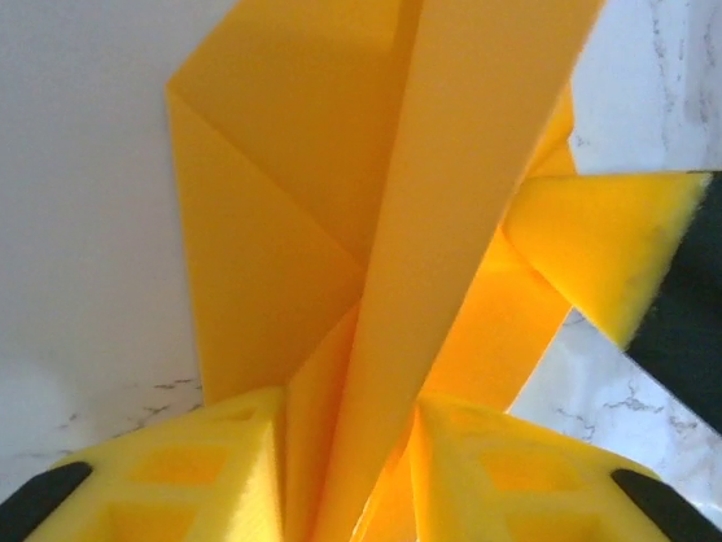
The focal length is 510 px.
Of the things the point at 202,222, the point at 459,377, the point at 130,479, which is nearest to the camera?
the point at 130,479

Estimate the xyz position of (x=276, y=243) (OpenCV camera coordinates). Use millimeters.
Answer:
(-15, -5, 92)

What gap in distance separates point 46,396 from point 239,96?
56mm

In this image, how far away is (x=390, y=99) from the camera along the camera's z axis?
99 mm

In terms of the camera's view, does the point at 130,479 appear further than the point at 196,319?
No

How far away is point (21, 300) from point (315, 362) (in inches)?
1.98

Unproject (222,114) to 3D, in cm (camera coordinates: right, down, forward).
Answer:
(-2.3, -2.6, 8.2)

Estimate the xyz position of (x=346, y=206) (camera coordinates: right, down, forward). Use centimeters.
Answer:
(-0.3, -1.2, 9.8)

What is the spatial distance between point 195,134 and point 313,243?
2.9 cm

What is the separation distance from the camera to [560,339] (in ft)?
0.506

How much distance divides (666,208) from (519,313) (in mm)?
43

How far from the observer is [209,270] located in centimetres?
8.6

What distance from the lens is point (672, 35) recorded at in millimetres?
159

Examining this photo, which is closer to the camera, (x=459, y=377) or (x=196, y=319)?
(x=196, y=319)

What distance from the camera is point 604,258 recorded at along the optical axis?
0.321 feet

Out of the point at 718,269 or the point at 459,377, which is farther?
the point at 459,377

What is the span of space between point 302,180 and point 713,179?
0.232 ft

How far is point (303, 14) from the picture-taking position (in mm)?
87

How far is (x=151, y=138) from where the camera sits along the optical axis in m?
0.077

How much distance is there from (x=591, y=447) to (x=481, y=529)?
25 mm

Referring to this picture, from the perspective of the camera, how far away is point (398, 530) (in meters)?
0.115

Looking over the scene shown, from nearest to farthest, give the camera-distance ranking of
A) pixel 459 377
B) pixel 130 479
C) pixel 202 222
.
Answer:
1. pixel 130 479
2. pixel 202 222
3. pixel 459 377

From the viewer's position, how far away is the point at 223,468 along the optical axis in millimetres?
65
